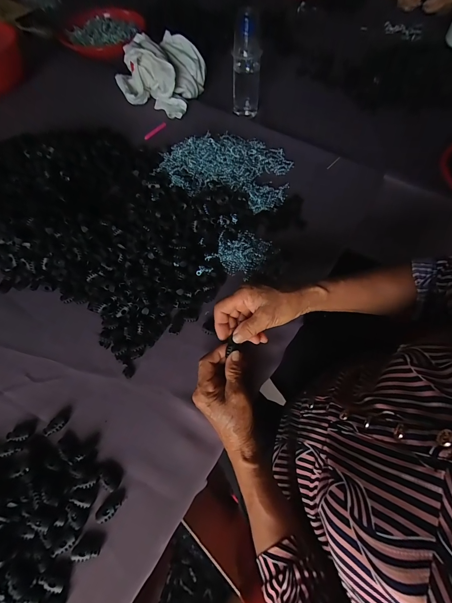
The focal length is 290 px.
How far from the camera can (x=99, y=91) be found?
0.717 meters

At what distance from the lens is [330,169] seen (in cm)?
58.1

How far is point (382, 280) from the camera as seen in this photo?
36.4cm

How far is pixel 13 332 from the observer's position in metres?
0.432

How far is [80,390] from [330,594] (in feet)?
1.169

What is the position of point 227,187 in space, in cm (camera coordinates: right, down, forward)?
(0.3, -21.9, 54.6)

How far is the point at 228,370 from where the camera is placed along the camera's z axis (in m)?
0.351

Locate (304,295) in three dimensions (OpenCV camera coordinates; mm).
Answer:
(94, -7, 340)

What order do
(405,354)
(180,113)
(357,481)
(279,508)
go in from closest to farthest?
(357,481) < (405,354) < (279,508) < (180,113)

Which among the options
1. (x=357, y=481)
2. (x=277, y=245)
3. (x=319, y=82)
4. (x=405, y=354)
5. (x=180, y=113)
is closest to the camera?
(x=357, y=481)

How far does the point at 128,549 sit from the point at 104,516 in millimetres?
43

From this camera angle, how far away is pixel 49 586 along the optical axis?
0.988 feet

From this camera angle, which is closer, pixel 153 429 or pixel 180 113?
pixel 153 429

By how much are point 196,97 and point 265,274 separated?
534mm

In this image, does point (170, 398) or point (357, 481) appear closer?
point (357, 481)

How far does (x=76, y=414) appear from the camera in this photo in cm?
38.1

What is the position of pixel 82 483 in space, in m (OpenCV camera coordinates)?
(-0.170, 0.216, 0.341)

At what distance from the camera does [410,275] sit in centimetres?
36.4

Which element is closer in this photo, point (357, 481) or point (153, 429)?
point (357, 481)

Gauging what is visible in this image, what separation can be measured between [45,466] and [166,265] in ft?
0.986

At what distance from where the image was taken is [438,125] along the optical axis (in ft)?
2.257

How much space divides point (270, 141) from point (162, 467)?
2.229 ft

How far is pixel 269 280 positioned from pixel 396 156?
0.556m
